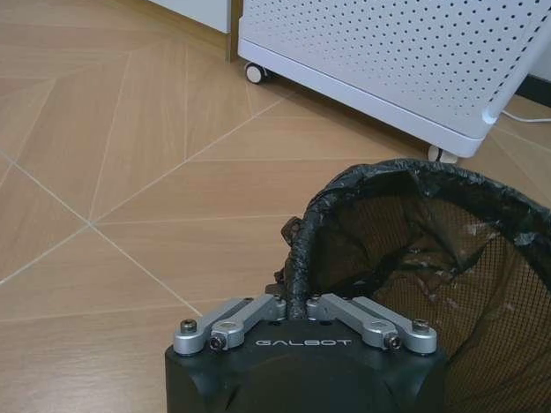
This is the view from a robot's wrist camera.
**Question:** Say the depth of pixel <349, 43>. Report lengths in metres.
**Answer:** 0.660 m.

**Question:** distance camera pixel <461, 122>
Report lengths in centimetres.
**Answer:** 62.3 cm.

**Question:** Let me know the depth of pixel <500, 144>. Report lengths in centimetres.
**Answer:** 80.9 cm.

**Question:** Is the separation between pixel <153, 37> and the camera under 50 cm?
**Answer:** No.

